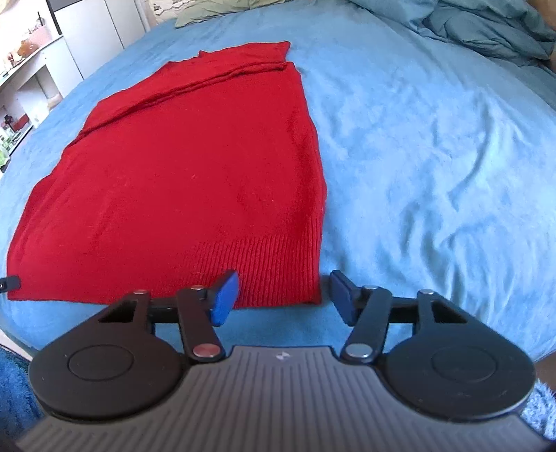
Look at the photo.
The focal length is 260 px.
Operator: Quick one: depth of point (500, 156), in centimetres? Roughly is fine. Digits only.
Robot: 20
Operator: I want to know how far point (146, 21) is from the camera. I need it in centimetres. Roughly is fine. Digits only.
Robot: 131
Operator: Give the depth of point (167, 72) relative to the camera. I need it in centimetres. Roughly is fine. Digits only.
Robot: 48
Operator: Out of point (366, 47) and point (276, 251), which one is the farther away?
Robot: point (366, 47)
